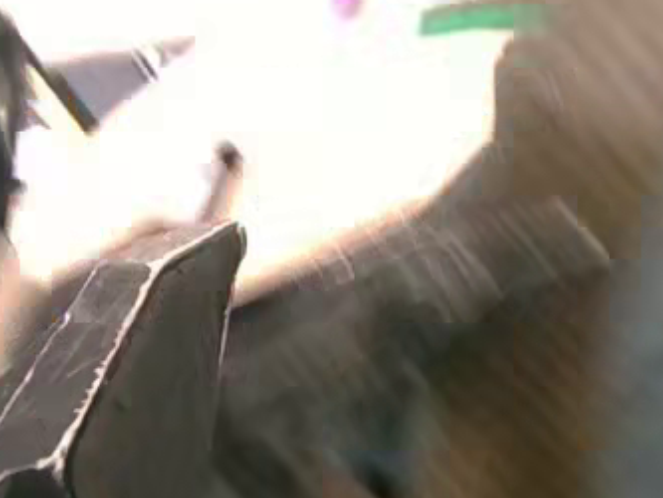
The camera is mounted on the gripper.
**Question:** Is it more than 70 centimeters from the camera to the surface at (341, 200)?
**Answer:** No.

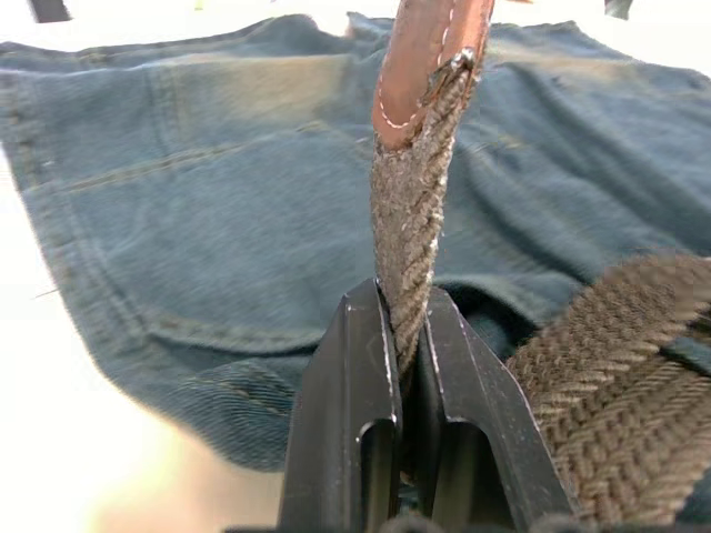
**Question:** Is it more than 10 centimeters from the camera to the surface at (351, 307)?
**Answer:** No.

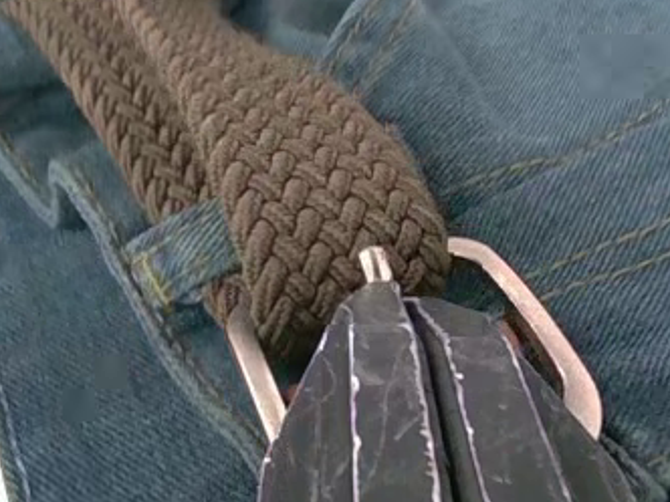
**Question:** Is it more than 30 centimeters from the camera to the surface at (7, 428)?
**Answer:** No.

